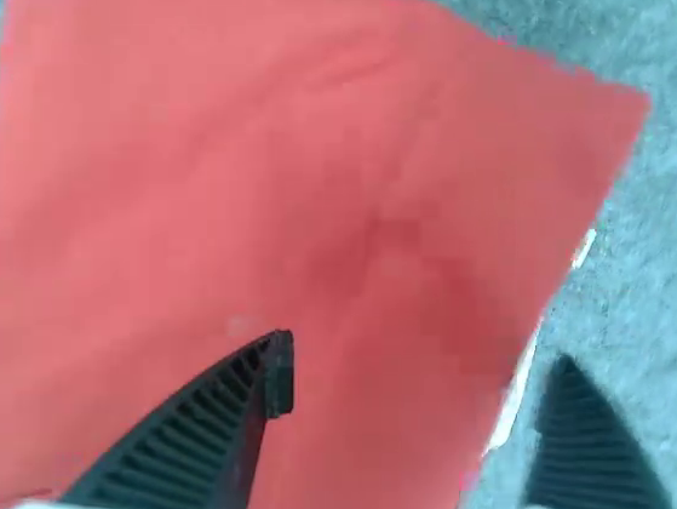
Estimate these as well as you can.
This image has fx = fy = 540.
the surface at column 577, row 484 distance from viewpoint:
3.3 in
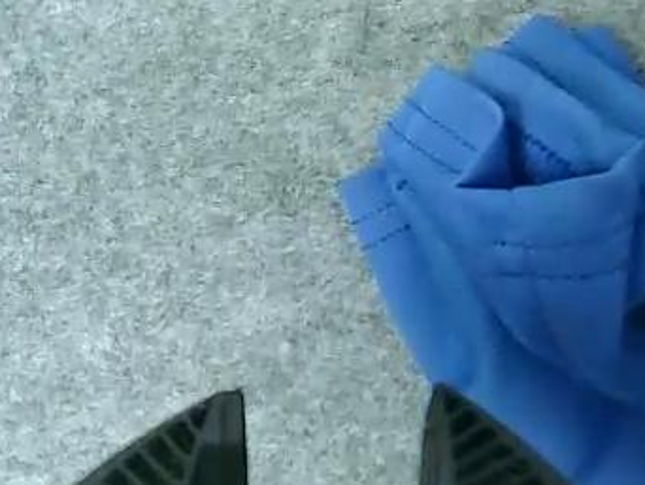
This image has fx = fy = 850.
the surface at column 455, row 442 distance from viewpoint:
4.6 in
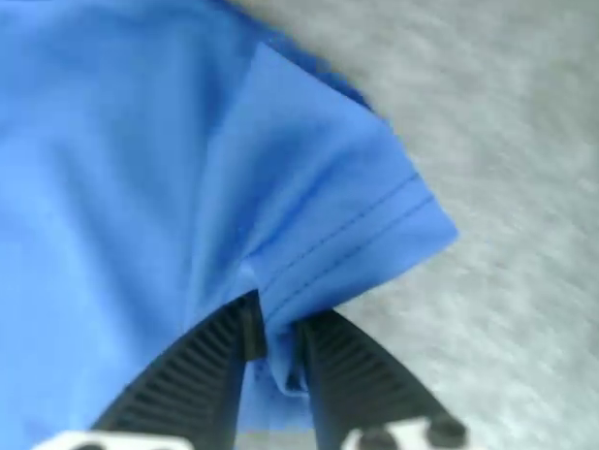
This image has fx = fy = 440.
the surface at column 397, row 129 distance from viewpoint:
6.0 in
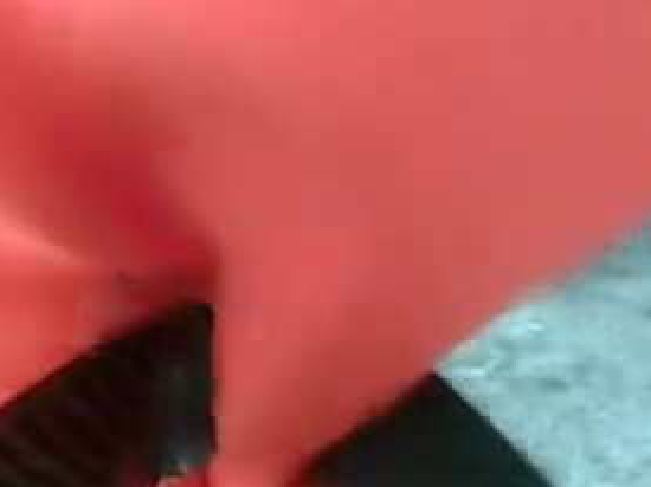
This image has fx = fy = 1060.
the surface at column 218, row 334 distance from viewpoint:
5.1 in
